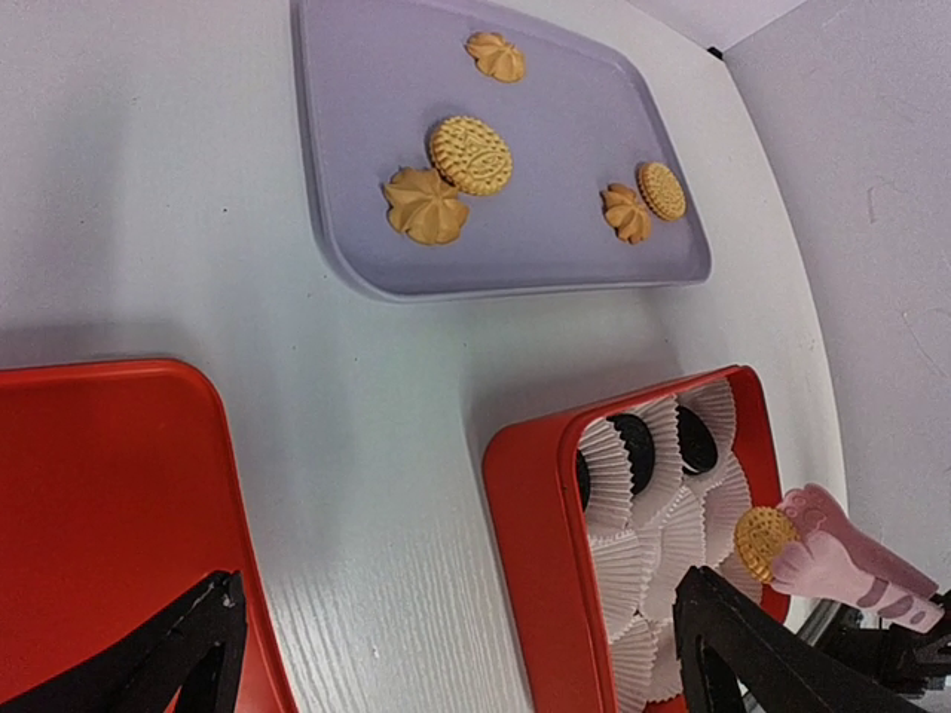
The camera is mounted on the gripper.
<question>For the longest reach from an image edge to the black cookie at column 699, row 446, should the arm enter from the left or right edge?
a) left b) right</question>
<answer>a</answer>
<question>To approach the black cookie from its side facing toward the gripper, should you come in from the right or left, in the camera's view?
a) right b) left</question>
<answer>b</answer>
